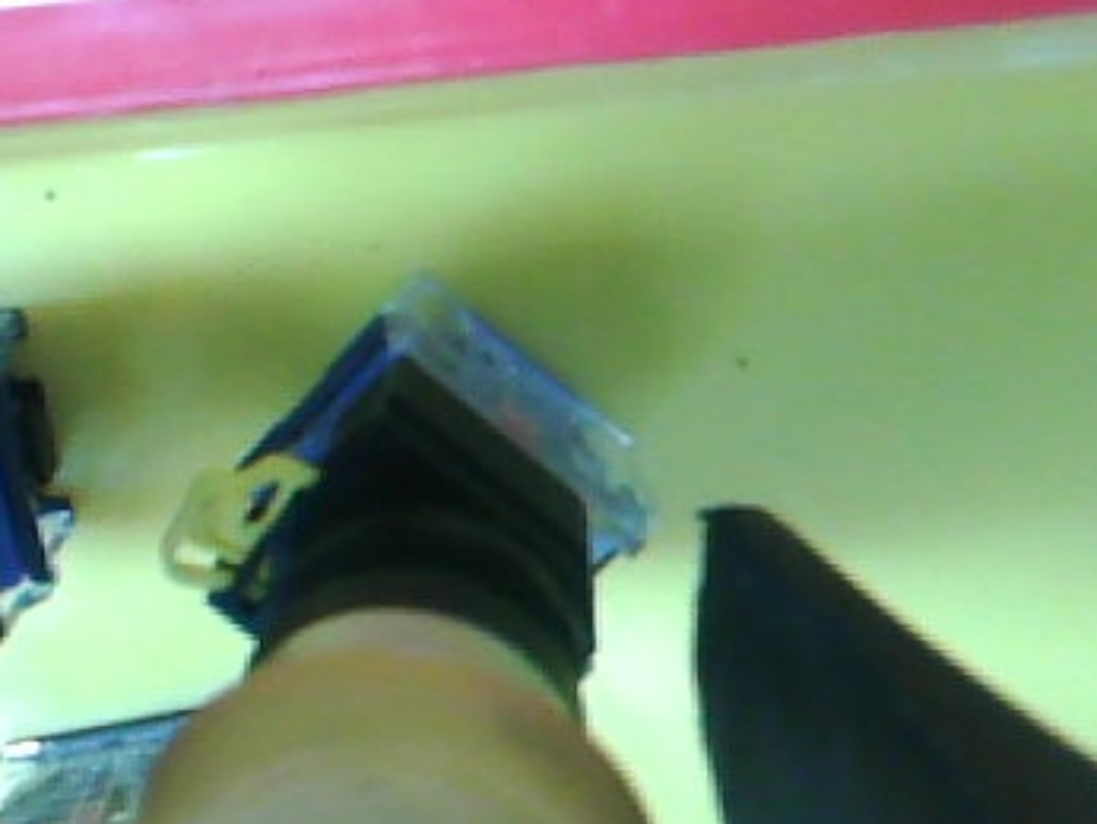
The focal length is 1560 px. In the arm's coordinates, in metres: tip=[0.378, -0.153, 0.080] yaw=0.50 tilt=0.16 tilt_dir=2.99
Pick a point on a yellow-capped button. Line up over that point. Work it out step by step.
Yellow-capped button: pixel (401, 784)
Going straight down, the gripper lands at: (359, 652)
Gap right in the image ≈ 0.004 m
Gap up in the image ≈ -0.002 m
Image right, in the arm's axes = (cos(yaw), sin(yaw)) = (cos(0.50), sin(0.50)) = (0.878, 0.479)
Image up, in the arm's axes = (-sin(yaw), cos(yaw)) = (-0.479, 0.878)
Move = gap right * image right + gap up * image up = 0.004 * (0.878, 0.479) + (-0.002) * (-0.479, 0.878) = (0.004, 0.000) m
New position = tip + move = (0.378, -0.153) + (0.004, 0.000) = (0.382, -0.153) m
Distance to move = sqrt(0.004^2 + 0.000^2) = 0.004 m
Already lined up (within 0.02 m)? 0.004 < 0.02, so yes
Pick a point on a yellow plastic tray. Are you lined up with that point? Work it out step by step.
Yellow plastic tray: pixel (965, 324)
Going straight down, the gripper lands at: (359, 652)
Gap right in the image ≈ 0.059 m
Gap up in the image ≈ 0.005 m
Image right, in the arm's axes = (cos(yaw), sin(yaw)) = (cos(0.50), sin(0.50)) = (0.878, 0.479)
Image up, in the arm's axes = (-sin(yaw), cos(yaw)) = (-0.479, 0.878)
Move = gap right * image right + gap up * image up = 0.059 * (0.878, 0.479) + 0.005 * (-0.479, 0.878) = (0.049, 0.033) m
New position = tip + move = (0.378, -0.153) + (0.049, 0.033) = (0.427, -0.120) m
Distance to move = sqrt(0.049^2 + 0.033^2) = 0.059 m
Lined up (within 0.02 m)? 0.059 >= 0.02, so no
